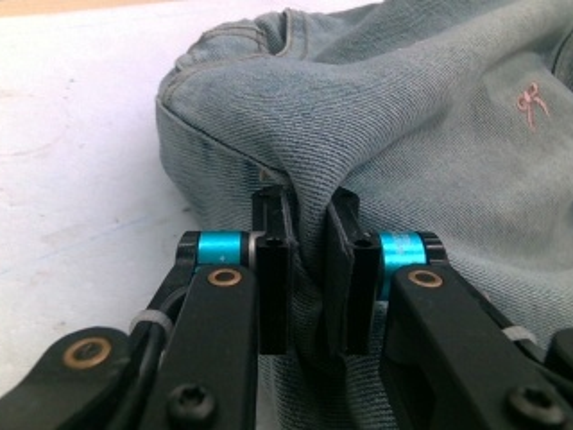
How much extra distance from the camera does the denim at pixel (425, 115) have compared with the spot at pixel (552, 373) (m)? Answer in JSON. {"estimate_m": 0.067}
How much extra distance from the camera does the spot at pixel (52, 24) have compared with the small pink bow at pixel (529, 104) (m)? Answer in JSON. {"estimate_m": 0.082}
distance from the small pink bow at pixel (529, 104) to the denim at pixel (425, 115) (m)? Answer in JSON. {"estimate_m": 0.081}
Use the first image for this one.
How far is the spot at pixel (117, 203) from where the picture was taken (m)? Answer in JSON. {"estimate_m": 0.165}
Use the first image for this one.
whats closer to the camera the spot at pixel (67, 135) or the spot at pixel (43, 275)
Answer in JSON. {"estimate": "spot at pixel (43, 275)"}
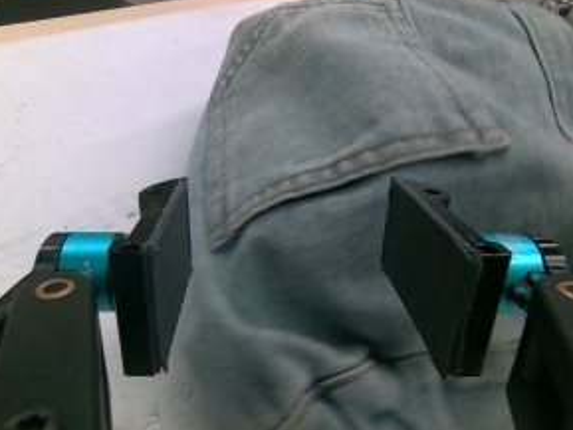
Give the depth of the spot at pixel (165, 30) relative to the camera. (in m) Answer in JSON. {"estimate_m": 0.351}
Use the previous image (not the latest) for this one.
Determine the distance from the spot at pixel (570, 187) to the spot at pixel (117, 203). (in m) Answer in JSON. {"estimate_m": 0.193}
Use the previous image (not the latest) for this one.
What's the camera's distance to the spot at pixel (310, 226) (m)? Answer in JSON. {"estimate_m": 0.099}
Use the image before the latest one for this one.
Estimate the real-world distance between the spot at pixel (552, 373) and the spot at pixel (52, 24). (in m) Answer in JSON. {"estimate_m": 0.320}
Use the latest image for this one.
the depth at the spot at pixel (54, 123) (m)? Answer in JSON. {"estimate_m": 0.238}
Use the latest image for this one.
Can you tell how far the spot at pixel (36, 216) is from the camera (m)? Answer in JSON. {"estimate_m": 0.187}
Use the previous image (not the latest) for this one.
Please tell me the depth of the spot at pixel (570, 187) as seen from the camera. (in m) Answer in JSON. {"estimate_m": 0.168}
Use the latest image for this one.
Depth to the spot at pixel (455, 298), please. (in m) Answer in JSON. {"estimate_m": 0.081}
